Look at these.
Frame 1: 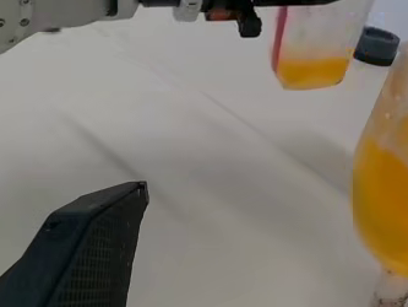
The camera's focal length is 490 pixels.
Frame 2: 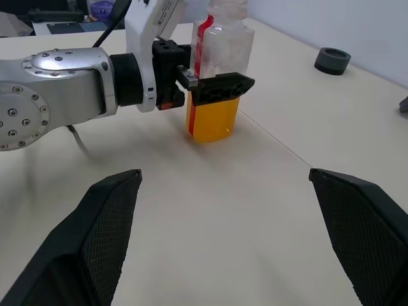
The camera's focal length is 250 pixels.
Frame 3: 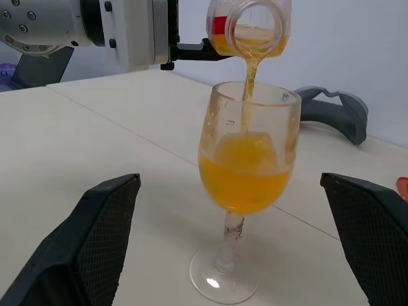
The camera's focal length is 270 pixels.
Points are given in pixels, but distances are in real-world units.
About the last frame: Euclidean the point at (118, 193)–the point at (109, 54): 13.8 cm
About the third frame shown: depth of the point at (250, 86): 18.2 cm
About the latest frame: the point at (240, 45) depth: 17.3 cm
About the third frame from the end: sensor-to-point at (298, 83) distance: 35.1 cm
